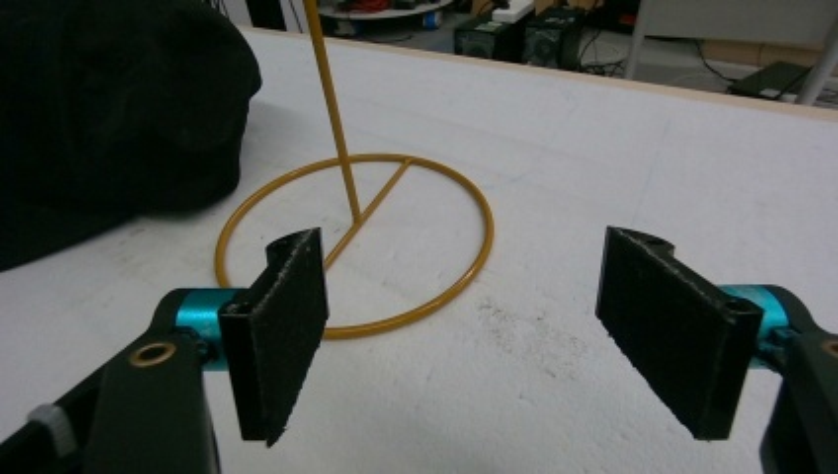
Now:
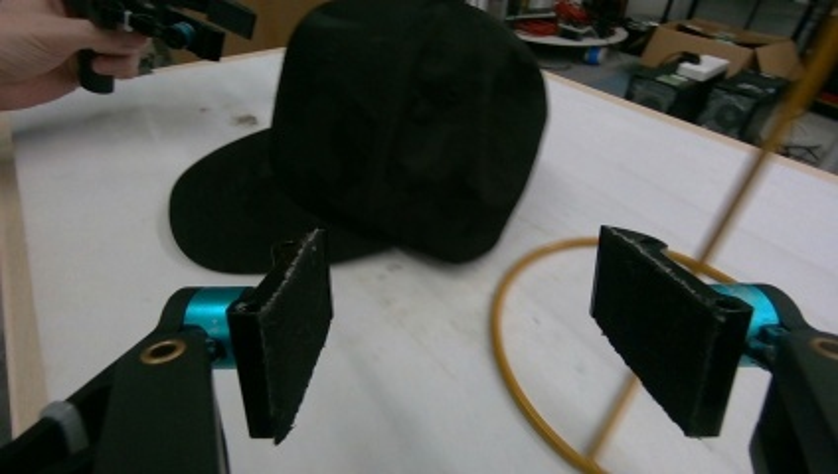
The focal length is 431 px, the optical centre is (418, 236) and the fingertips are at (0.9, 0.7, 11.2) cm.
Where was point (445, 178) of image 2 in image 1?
[137, 136]
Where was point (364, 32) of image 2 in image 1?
[10, 16]
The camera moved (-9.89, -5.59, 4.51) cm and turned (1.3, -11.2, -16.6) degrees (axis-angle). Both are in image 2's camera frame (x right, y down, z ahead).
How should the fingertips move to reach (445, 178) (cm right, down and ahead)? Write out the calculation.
Same point in image 1: (137, 136)
Lens distortion: small
With the camera's turn undone = (137, 136) rotated by (-1.3, 11.2, 16.6) degrees = (279, 97)
Shift in x = 279 - 445 = -166 px
Pixels from centre = 279 - 418 = -139 px
Depth = (focal length * move right - pixels from centre * move ahead) / shift = (431 * (-9.89) - (-139) * 4.51) / (-166) = (-4262.59 - (-626.89)) / (-166) = -3635.7 / (-166) = 21.9 cm
Right of the camera = (x - centre x) * depth / focal length = (445 - 418) * 21.9 / 431 = 1.4 cm
Down from the camera = (y - centre y) * depth / focal length = (178 - 236) * 21.9 / 431 = -2.9 cm
Offset = (right, down, depth) - fingertips = (1.4, -2.9, 21.9) - (0.9, 0.7, 11.2) = (0.5, -3.6, 10.7) cm
If I closed now, would that point be between the fingertips? no
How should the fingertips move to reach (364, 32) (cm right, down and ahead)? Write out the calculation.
Same point in image 1: (10, 16)
Lens distortion: small
With the camera's turn undone = (10, 16) rotated by (-1.3, 11.2, 16.6) degrees = (212, -26)
Shift in x = 212 - 364 = -152 px
Pixels from centre = 212 - 418 = -206 px
Depth = (focal length * move right - pixels from centre * move ahead) / shift = (431 * (-9.89) - (-206) * 4.51) / (-152) = (-4262.59 - (-929.06)) / (-152) = -3333.53 / (-152) = 21.9 cm
Right of the camera = (x - centre x) * depth / focal length = (364 - 418) * 21.9 / 431 = -2.7 cm
Down from the camera = (y - centre y) * depth / focal length = (32 - 236) * 21.9 / 431 = -10.4 cm
Offset = (right, down, depth) - fingertips = (-2.7, -10.4, 21.9) - (0.9, 0.7, 11.2) = (-3.6, -11.1, 10.7) cm
If I closed now, would that point be between the fingertips? no
